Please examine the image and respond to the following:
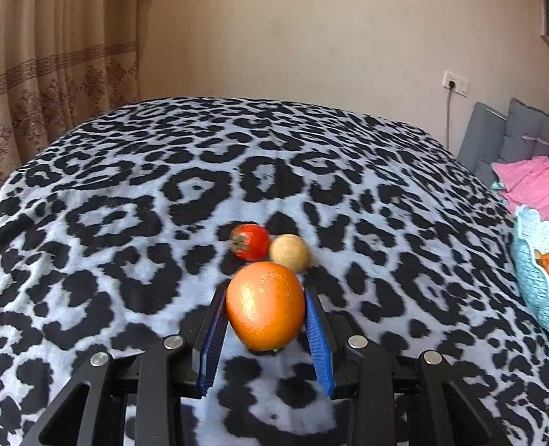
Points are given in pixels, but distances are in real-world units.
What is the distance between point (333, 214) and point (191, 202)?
0.13 metres

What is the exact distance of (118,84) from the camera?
2.865 ft

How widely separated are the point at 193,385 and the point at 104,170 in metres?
0.26

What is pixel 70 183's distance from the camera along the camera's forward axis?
20.7 centimetres

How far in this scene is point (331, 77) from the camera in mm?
971

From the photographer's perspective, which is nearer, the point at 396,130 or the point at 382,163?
the point at 382,163

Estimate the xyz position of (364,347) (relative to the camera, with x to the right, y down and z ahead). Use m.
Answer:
(0.030, 0.041, 0.074)

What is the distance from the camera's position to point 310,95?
1.03 m

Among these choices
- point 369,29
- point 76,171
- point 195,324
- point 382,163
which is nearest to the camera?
point 195,324

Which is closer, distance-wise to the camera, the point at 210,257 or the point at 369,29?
the point at 210,257

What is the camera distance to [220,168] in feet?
0.84

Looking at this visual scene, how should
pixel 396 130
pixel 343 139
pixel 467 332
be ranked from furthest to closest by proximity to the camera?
pixel 396 130 > pixel 343 139 > pixel 467 332

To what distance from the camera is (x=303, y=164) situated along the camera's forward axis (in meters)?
0.28

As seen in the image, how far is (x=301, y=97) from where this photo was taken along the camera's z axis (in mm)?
1036

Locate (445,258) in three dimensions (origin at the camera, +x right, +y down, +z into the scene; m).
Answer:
(0.165, 0.033, 0.204)

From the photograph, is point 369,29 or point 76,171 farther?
point 369,29

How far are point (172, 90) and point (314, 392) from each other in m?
1.24

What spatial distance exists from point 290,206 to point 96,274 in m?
0.17

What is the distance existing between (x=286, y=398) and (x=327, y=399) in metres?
0.02

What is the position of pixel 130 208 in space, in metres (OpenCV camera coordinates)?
(-0.128, -0.013, 0.201)

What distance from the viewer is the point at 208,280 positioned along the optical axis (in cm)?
16.3

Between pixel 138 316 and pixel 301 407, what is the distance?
0.11 m

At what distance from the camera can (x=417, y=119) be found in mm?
1050
